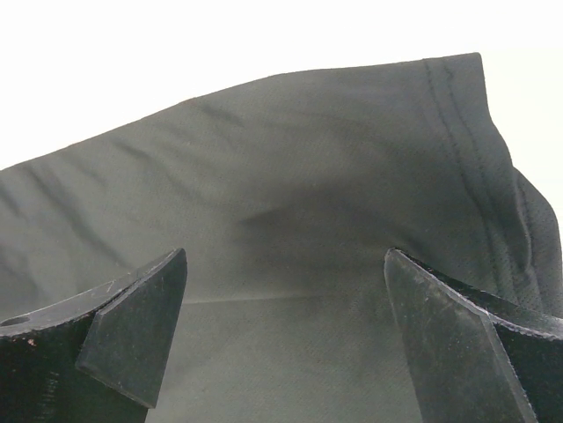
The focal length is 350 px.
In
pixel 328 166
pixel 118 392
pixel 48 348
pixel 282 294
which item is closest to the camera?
pixel 48 348

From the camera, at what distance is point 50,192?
0.197m

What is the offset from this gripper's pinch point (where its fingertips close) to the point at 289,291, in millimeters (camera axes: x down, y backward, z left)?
(18, -19, -2)

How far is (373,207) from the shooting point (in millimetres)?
148

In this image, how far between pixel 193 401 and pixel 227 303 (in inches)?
2.84

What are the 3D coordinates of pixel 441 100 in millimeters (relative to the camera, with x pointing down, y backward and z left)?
(-45, -132, -59)

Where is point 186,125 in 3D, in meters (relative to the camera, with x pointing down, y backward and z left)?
(-0.043, -0.164, 0.048)

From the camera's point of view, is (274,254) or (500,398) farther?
(274,254)

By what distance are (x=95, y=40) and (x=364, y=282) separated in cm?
17.3

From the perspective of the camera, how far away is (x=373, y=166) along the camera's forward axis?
0.144m

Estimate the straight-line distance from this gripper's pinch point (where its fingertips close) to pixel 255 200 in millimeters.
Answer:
32

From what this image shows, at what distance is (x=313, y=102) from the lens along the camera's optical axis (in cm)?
14.5

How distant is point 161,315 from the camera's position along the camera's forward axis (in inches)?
4.73

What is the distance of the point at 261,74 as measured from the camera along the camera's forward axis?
0.149 m

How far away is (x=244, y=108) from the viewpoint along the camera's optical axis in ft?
0.505

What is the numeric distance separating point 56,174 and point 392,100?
0.182 metres

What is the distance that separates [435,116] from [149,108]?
0.129 meters

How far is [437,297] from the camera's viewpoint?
99 mm

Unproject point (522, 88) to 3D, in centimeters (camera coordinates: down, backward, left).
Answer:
(-4.7, -12.4, -8.5)

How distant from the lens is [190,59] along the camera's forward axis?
156 millimetres

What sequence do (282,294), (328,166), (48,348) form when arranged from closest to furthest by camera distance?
1. (48,348)
2. (328,166)
3. (282,294)

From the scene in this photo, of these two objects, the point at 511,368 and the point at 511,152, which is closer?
the point at 511,368

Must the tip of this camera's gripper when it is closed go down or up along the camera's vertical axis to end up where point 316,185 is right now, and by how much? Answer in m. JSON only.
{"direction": "up", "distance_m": 0.032}

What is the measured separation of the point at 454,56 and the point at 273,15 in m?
0.074

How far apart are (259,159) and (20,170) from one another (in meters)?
0.149

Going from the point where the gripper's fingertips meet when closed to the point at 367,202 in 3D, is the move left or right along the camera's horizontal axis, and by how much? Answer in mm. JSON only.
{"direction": "right", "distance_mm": 35}

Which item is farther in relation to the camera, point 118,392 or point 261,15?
point 261,15
